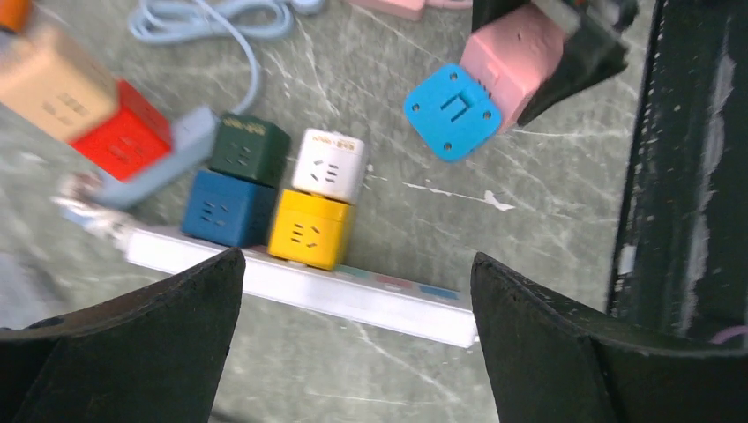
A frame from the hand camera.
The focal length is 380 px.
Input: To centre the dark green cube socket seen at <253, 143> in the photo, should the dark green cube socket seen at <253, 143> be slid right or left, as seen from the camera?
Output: right
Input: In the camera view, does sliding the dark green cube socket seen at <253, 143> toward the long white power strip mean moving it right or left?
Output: right
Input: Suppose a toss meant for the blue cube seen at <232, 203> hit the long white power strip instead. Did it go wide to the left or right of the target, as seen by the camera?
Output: right
